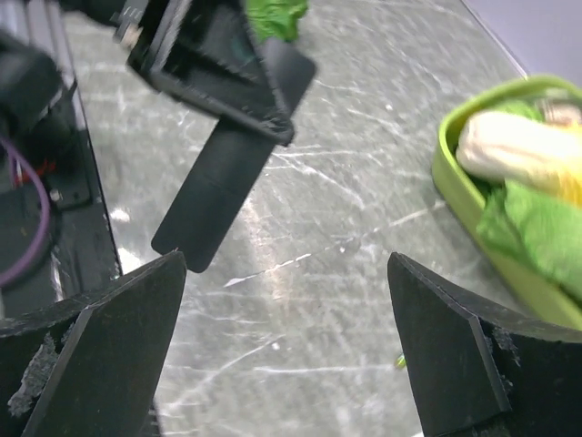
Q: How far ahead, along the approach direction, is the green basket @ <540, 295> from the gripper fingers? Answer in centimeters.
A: In the gripper's forward direction, the gap from the tips to the green basket @ <540, 295> measures 11.1 centimeters.
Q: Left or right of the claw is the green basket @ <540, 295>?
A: From the hand's current position, the green basket @ <540, 295> is to the right.
